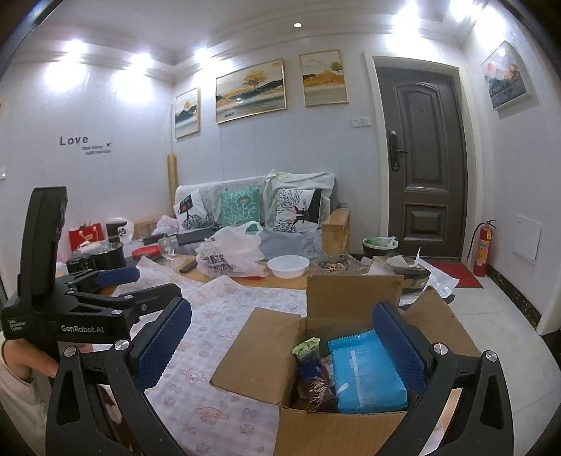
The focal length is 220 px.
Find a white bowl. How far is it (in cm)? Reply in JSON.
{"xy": [289, 266], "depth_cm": 70.4}
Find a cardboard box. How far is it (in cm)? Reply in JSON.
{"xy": [258, 368], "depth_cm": 20.4}
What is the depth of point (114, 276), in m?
0.19
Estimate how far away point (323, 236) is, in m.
1.20
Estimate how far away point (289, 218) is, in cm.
172.9
